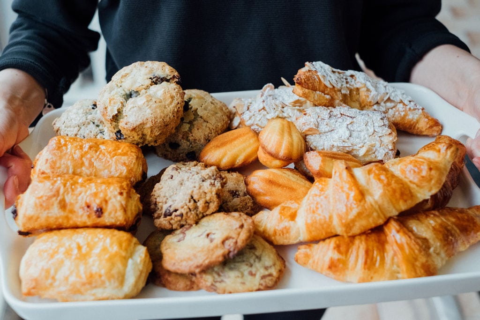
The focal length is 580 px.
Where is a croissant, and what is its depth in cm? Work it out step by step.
Position in the image: (362, 196)
Endpoints: (263, 235), (461, 153)
Span in pixels = √((461 − 263)² + (235 − 153)²) = 214 px
Actual span ≈ 16.2 cm
Distance from the camera = focal length × actual span / span in pixels = 580 × 16.2 / 214 = 43.9 cm
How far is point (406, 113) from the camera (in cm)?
57.3
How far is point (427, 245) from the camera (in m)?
0.43
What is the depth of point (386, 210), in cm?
42.9
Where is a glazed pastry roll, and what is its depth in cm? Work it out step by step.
Position in the image: (85, 265)
Endpoints: (19, 268), (151, 262)
Span in pixels = √((151 − 19)² + (268 − 262)²) = 132 px
Actual span ≈ 9.4 cm
Distance from the camera = focal length × actual span / span in pixels = 580 × 9.4 / 132 = 41.3 cm
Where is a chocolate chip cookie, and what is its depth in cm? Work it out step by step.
Position in the image: (206, 241)
Endpoints: (162, 261), (252, 222)
Span in pixels = √((252 − 162)² + (261 − 222)²) = 98 px
Actual span ≈ 7.3 cm
Distance from the camera = focal length × actual span / span in pixels = 580 × 7.3 / 98 = 43.2 cm
